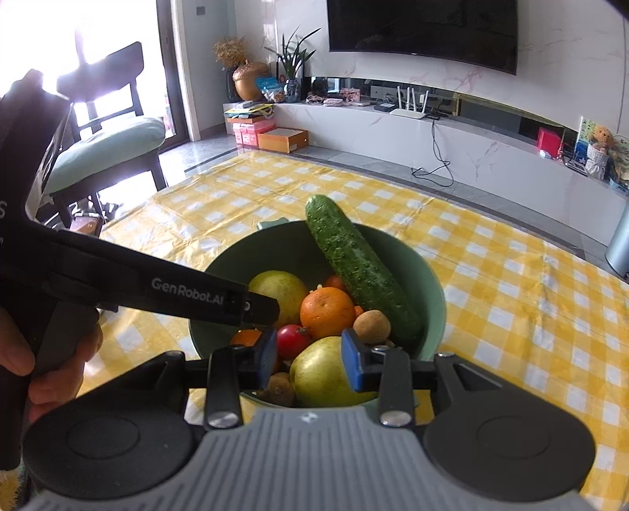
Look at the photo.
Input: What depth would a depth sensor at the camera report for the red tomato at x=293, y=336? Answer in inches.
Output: 8.8
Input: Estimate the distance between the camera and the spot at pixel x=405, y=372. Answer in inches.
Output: 3.2
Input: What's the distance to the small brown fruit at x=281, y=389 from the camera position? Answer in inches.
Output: 7.6
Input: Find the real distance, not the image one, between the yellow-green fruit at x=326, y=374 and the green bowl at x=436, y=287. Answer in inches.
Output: 4.2
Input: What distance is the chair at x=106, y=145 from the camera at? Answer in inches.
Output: 27.2
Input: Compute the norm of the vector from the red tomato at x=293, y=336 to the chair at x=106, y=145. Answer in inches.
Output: 34.5
